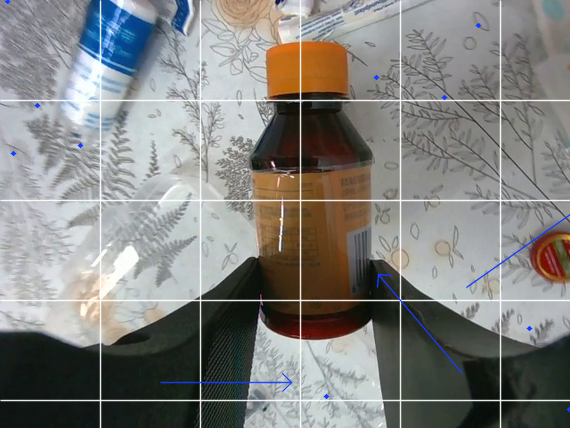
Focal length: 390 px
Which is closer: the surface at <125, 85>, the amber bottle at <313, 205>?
the amber bottle at <313, 205>
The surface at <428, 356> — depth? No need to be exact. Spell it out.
seven centimetres
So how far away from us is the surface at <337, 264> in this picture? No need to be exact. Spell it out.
thirteen centimetres
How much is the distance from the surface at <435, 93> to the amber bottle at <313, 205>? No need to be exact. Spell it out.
twelve centimetres
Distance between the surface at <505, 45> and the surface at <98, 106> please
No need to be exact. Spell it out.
twenty-three centimetres
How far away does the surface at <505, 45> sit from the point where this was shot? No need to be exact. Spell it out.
eighteen centimetres
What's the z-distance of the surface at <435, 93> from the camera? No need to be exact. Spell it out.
twenty centimetres
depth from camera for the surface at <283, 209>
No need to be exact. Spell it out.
twelve centimetres
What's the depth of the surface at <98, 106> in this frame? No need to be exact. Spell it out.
twenty-four centimetres
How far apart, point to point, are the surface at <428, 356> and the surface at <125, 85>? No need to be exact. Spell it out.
twenty-four centimetres
